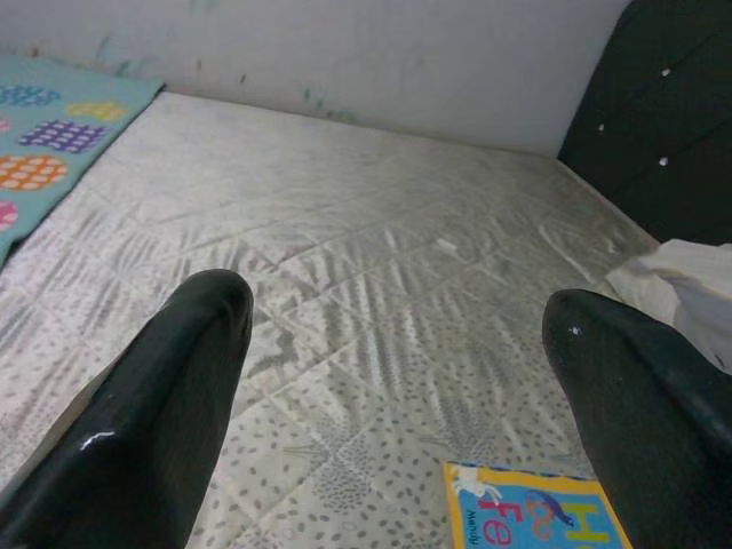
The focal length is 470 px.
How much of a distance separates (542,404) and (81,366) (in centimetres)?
54.9

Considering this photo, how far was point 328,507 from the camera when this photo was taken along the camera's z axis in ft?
1.404

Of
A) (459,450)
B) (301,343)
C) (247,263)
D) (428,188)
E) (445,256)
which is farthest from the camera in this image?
(428,188)

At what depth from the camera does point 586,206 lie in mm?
1256

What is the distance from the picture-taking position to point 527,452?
53.1 centimetres

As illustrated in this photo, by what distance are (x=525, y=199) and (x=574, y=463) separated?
803 mm

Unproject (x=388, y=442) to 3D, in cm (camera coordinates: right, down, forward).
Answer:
(1.8, 18.1, 49.9)

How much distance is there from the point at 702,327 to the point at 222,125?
1089mm

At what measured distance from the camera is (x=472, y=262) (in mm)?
866

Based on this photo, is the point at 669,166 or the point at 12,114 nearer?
the point at 12,114

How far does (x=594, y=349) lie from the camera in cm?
8.2

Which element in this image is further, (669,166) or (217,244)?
(669,166)

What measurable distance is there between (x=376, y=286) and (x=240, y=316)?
2.102 feet

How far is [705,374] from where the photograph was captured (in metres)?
0.065

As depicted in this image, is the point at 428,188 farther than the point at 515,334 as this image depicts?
Yes

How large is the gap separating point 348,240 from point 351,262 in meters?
0.070

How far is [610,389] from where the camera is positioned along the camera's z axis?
77mm

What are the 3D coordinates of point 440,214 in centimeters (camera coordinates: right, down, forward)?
(15.2, -13.0, 101.0)

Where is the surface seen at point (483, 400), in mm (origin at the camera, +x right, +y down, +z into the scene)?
(140, 159, 580)

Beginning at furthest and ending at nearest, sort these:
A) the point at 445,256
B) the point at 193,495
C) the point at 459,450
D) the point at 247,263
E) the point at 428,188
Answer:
the point at 428,188 > the point at 445,256 > the point at 247,263 > the point at 459,450 > the point at 193,495

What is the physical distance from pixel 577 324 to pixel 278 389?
47.7cm

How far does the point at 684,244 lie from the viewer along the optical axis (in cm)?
85.2

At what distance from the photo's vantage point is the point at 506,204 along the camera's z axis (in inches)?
45.19
